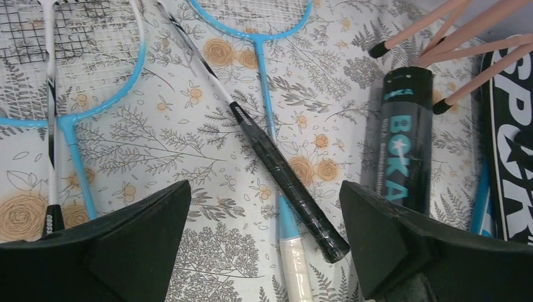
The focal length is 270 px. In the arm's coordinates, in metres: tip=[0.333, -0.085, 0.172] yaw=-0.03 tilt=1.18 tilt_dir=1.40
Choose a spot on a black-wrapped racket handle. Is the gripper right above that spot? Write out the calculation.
Black-wrapped racket handle: at (334, 245)
Going straight down, the gripper lands at: (217, 209)
Error right in the picture ≈ 0.119 m
Error up in the picture ≈ -0.037 m
Picture right, in the arm's axes = (cos(yaw), sin(yaw)) = (cos(-0.03), sin(-0.03)) = (1.000, -0.030)
Picture up, in the arm's axes = (-sin(yaw), cos(yaw)) = (0.030, 1.000)
Move = error right * picture right + error up * picture up = 0.119 * (1.000, -0.030) + (-0.037) * (0.030, 1.000) = (0.118, -0.041) m
Target = tip + move = (0.333, -0.085) + (0.118, -0.041) = (0.451, -0.126) m
Length of the move = sqrt(0.118^2 + (-0.041)^2) = 0.125 m
Lined up (within 0.02 m)? 0.125 >= 0.02, so no
